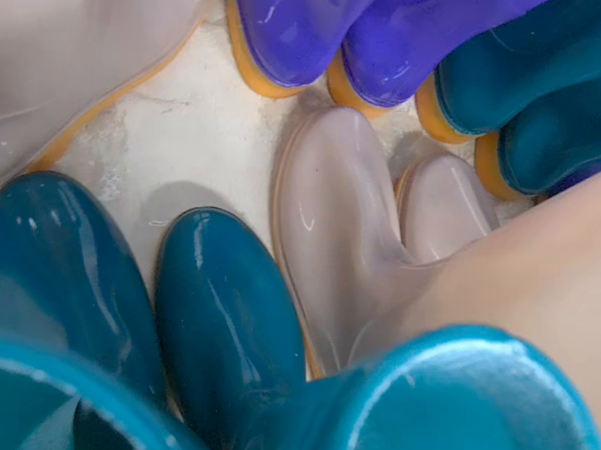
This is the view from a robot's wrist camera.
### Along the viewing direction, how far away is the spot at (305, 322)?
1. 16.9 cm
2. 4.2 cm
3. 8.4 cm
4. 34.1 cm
4

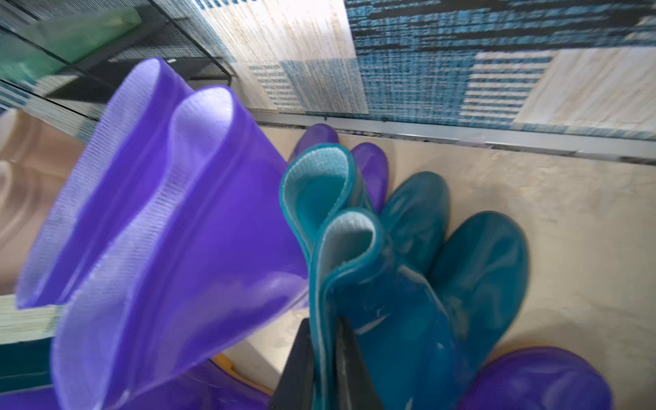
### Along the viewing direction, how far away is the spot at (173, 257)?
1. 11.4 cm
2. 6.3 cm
1

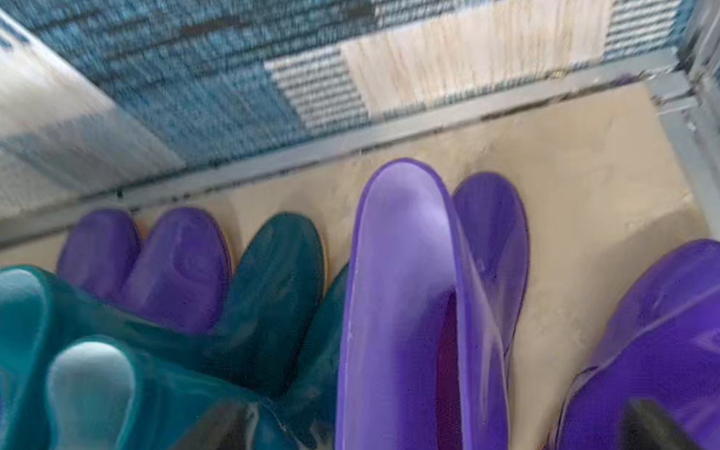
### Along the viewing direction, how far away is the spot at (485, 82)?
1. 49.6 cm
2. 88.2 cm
1

